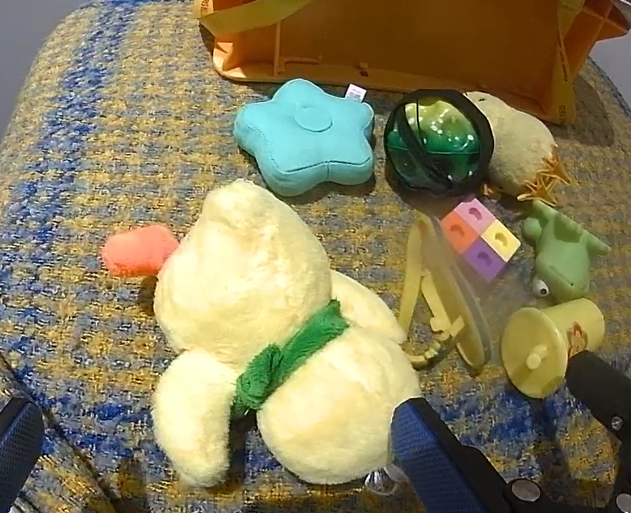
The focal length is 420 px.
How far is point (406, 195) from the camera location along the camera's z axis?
0.24 m

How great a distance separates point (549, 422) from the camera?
18.5 cm

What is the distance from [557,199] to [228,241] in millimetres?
239

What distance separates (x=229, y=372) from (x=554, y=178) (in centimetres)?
22.0

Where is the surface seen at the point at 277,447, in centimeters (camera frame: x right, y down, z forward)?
(-1.0, 6.2, 12.8)

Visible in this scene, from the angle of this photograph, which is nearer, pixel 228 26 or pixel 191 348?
pixel 191 348

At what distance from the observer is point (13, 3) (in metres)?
0.36

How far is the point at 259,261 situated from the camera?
13.8 centimetres

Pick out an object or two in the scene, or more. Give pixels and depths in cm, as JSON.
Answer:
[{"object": "yellow-blue woven cloth", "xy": [85, 104], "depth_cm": 23.8}, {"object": "yellow plush duck", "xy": [271, 338], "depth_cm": 13.8}]

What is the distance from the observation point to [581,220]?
0.25 m

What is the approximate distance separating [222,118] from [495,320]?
19.4 centimetres

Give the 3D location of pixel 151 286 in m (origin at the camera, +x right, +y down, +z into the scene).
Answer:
(-0.075, 0.014, 0.186)

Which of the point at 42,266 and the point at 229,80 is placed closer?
the point at 42,266

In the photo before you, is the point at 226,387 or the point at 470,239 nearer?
the point at 226,387

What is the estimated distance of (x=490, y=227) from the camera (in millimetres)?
215

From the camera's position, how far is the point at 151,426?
0.16m

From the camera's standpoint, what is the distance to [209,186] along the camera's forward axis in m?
0.22

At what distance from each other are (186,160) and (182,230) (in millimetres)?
46
